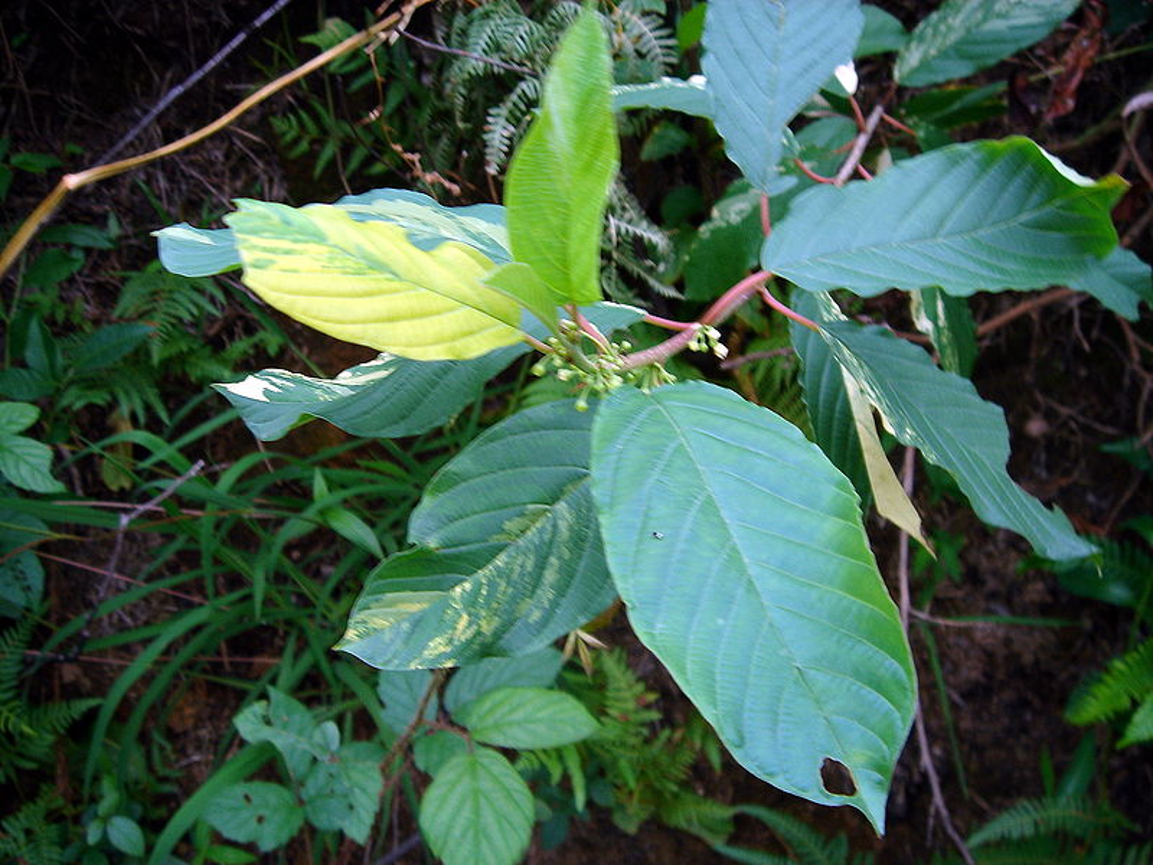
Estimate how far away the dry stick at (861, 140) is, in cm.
57.9
